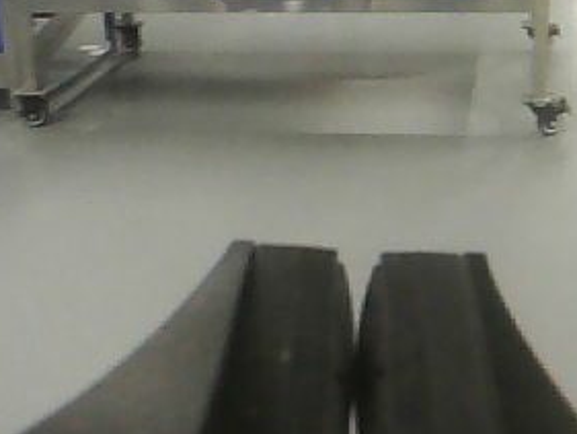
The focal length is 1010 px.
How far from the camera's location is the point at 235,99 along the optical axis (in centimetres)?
281.3

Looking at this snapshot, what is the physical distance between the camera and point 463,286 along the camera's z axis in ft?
0.335

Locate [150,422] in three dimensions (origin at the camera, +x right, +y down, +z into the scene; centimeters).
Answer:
(-1.0, 1.5, 8.0)

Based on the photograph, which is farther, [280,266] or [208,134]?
[208,134]

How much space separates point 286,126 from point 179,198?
1.454 feet

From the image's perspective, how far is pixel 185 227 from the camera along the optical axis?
2.177m

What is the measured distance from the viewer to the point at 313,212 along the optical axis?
86.43 inches

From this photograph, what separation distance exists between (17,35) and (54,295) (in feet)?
3.112

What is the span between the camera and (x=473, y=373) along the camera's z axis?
0.088m

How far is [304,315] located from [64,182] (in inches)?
93.74

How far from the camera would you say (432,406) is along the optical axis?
0.086m

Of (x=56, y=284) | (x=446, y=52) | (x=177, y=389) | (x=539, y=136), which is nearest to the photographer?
(x=177, y=389)

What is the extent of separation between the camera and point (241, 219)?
218.8 centimetres

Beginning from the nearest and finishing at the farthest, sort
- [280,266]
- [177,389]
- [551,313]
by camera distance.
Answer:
[177,389] < [280,266] < [551,313]

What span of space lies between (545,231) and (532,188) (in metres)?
0.191

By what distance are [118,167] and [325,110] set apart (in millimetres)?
574

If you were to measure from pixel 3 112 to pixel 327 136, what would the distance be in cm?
95.2

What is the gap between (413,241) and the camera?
6.820 ft

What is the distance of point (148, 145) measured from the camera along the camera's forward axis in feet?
8.448

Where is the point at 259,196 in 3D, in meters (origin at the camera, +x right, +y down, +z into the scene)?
(-0.064, -0.046, 2.282)

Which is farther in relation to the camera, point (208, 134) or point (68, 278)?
point (208, 134)

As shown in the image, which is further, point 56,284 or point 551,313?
point 56,284

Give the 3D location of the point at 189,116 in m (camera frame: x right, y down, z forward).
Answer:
(-0.264, -0.268, 2.727)
